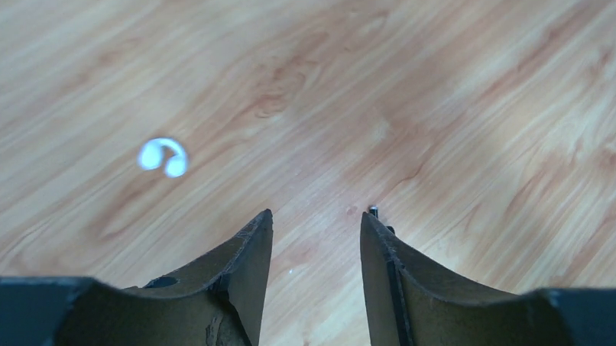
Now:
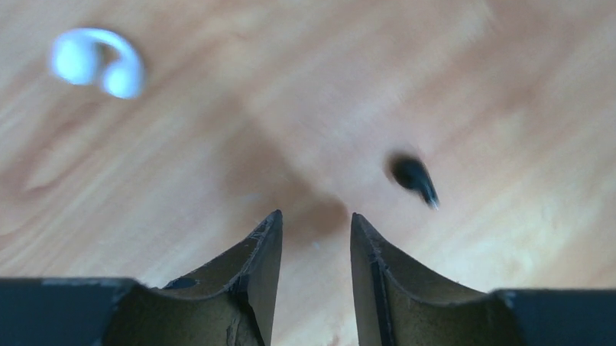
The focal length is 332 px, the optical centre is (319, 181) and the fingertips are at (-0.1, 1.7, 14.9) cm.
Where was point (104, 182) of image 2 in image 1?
[153, 229]
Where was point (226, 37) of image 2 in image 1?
[236, 141]
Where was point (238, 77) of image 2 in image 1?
[242, 164]
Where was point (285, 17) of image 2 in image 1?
[271, 130]
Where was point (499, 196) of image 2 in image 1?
[409, 237]
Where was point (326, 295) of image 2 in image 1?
[298, 310]
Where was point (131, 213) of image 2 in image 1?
[169, 250]
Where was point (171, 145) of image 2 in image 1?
[199, 205]
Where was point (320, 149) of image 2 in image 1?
[292, 206]
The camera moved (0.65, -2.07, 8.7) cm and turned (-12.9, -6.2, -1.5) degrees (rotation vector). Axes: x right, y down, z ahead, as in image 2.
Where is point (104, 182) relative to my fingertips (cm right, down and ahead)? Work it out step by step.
Same point in image 1: (153, 229)
Lens distortion: small
Without the rotation = (153, 229) rotated by (12.9, 6.2, 1.5) degrees = (196, 150)
Disparity in x = 196 - 104 = 92 px
Pixels from centre = 196 - 319 = -123 px
Depth = (focal length × move right - pixels from centre × move ahead) / disparity = (332 × 0.65 - (-123) × 8.7) / 92 = (215.8 - (-1070.1)) / 92 = 1285.9 / 92 = 14.0 cm
Right of the camera = (x - centre x) × depth / focal length = (104 - 319) × 14.0 / 332 = -9.1 cm
Down from the camera = (y - centre y) × depth / focal length = (182 - 181) × 14.0 / 332 = 0.0 cm
Offset = (right, down, depth) - fingertips = (-9.1, 0.0, 14.0) - (-0.1, 1.7, 14.9) = (-9.0, -1.7, -0.9) cm
Would closing now pinch that exact spot? no
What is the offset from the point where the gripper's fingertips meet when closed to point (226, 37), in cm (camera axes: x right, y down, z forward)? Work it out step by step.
Same point in image 1: (236, 141)
Lens distortion: small
Without the rotation = (236, 141) rotated by (12.9, 6.2, 1.5) degrees = (272, 62)
Disparity in x = 272 - 226 = 46 px
Pixels from centre = 272 - 319 = -47 px
Depth = (focal length × move right - pixels from centre × move ahead) / disparity = (332 × 0.65 - (-47) × 8.7) / 46 = (215.8 - (-408.9)) / 46 = 624.7 / 46 = 13.6 cm
Right of the camera = (x - centre x) × depth / focal length = (226 - 319) × 13.6 / 332 = -3.8 cm
Down from the camera = (y - centre y) × depth / focal length = (37 - 181) × 13.6 / 332 = -5.9 cm
Offset = (right, down, depth) - fingertips = (-3.8, -5.9, 13.6) - (-0.1, 1.7, 14.9) = (-3.7, -7.6, -1.3) cm
Would closing now pinch that exact spot? no
